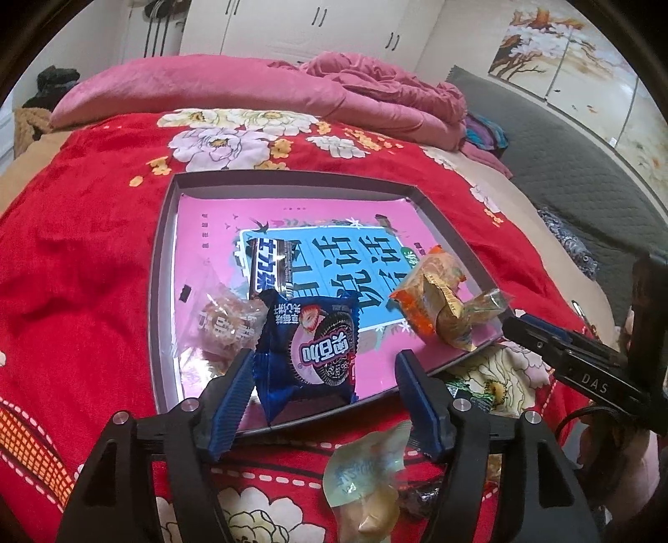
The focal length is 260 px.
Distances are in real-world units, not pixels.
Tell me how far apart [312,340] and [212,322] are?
0.171ft

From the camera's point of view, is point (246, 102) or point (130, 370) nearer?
point (130, 370)

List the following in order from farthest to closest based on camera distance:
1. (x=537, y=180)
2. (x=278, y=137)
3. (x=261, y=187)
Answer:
(x=537, y=180), (x=278, y=137), (x=261, y=187)

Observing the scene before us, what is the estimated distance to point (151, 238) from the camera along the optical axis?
17.5 centimetres

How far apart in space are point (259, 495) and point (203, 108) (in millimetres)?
606

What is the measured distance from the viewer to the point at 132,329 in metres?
0.132

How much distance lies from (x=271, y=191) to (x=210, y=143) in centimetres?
15.1

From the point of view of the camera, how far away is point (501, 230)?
39.4 centimetres

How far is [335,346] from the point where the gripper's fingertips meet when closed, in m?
0.006

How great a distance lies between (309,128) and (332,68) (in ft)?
1.885

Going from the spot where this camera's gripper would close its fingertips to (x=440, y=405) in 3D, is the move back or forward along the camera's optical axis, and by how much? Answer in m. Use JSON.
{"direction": "back", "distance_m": 0.056}

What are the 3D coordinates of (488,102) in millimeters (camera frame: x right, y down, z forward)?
(1145, -1318, 1232)

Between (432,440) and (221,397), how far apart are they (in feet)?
0.233

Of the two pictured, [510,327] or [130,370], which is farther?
[510,327]

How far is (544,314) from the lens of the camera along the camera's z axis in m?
0.282

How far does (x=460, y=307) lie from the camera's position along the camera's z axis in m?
0.140

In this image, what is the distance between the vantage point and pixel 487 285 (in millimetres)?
249

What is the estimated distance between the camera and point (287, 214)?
251mm

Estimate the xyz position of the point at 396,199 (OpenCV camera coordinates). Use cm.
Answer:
(9.1, -11.6, 32.4)

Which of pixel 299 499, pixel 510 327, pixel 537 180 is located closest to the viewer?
pixel 299 499

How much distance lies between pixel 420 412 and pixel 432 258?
0.184 m

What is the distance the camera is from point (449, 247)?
291 mm

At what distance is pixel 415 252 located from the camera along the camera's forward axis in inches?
10.82

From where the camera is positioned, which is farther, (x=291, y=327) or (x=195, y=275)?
(x=195, y=275)

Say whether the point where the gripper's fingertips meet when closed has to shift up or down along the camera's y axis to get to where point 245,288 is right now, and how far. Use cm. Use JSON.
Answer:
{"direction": "up", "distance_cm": 3.3}

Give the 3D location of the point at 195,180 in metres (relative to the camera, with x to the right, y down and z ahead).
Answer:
(-0.131, -0.104, 0.214)

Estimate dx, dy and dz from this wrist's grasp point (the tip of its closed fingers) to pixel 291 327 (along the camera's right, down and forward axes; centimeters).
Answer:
(-1.7, -1.6, -1.2)
